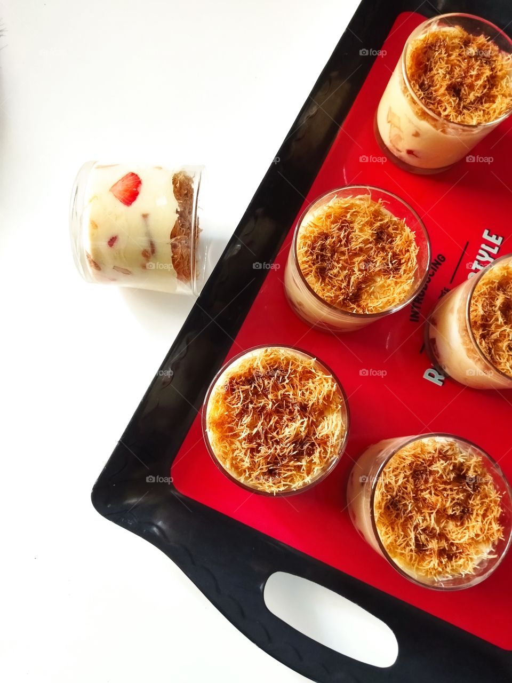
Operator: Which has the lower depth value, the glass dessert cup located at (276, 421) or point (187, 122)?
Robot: The glass dessert cup located at (276, 421).
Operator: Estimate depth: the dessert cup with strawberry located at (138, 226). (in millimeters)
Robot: 357 millimeters.
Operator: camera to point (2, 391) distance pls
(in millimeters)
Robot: 399 millimeters.
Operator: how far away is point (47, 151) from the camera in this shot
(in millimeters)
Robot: 409 millimeters.
